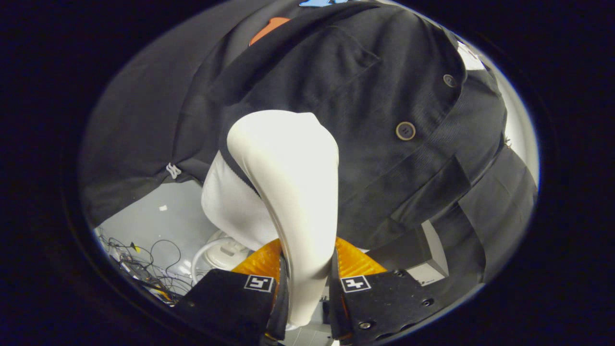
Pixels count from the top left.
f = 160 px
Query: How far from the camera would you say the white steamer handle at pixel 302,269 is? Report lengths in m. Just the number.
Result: 0.093
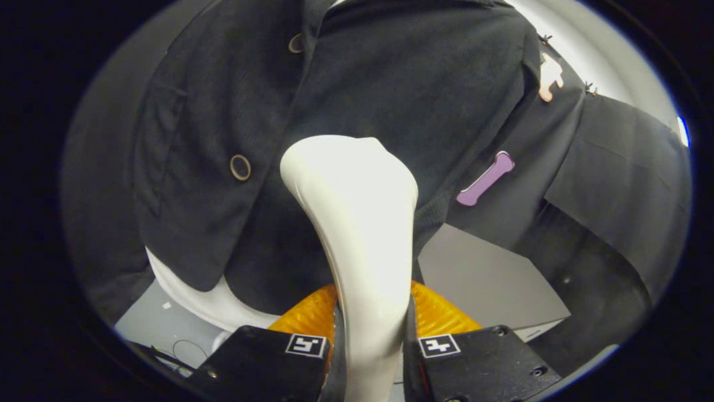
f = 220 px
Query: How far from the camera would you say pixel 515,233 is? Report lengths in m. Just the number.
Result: 0.807
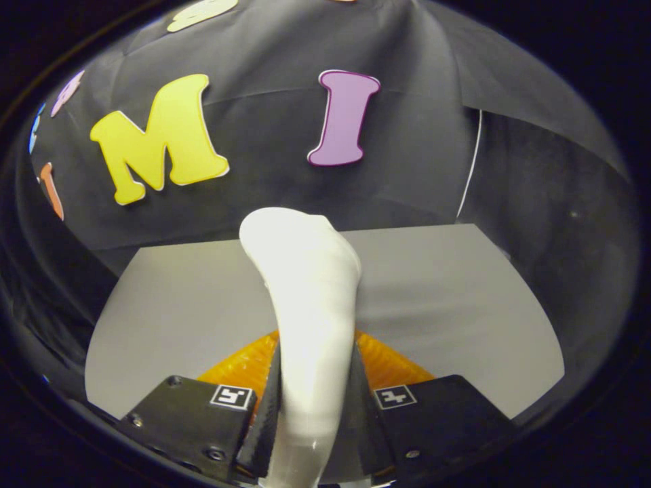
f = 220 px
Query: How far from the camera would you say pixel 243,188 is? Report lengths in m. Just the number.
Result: 0.478
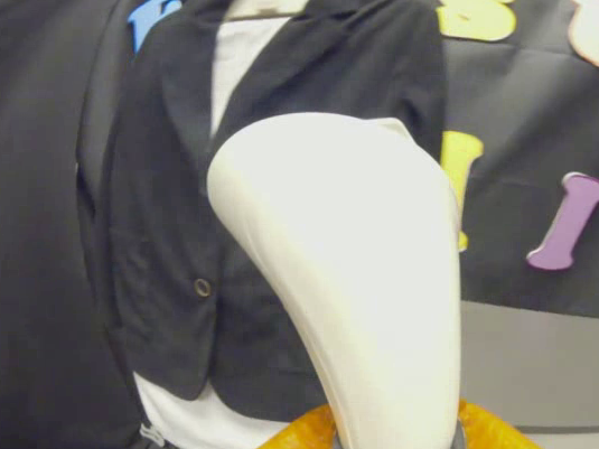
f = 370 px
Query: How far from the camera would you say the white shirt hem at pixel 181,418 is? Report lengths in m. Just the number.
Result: 0.439
